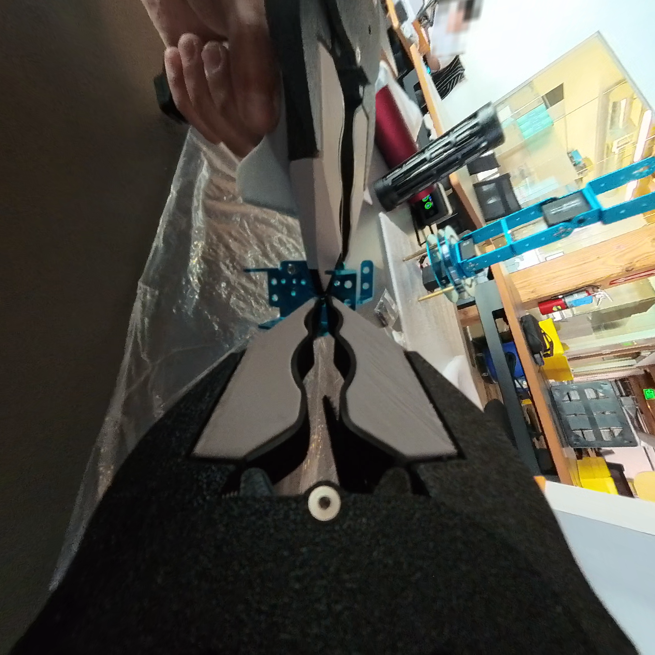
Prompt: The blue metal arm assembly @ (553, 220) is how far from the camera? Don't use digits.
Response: Thirty-five centimetres.

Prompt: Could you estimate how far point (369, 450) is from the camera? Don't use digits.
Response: Seven centimetres.

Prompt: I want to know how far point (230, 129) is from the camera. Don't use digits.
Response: Sixteen centimetres.

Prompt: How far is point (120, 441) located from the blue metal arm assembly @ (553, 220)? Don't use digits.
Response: Forty-eight centimetres.

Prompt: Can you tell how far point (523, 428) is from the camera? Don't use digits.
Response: One hundred four centimetres.

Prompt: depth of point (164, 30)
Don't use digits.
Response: Fifteen centimetres.

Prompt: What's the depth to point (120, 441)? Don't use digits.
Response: Twelve centimetres.

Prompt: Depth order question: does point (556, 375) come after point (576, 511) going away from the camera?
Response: Yep.

